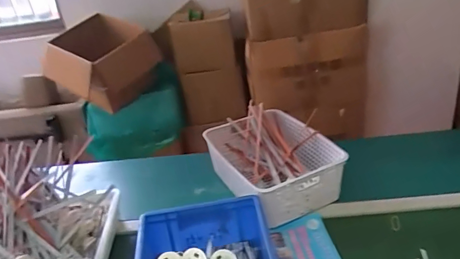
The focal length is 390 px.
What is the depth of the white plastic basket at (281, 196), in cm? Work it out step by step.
Edge pixels: (226, 186), (331, 141)
Actual size ≈ 31.5 cm
Size in pixels = √((331 − 226)² + (186 − 141)²) = 114 px
Depth = focal length × actual size ÷ size in pixels = 390 × 31.5 ÷ 114 = 107.8 cm
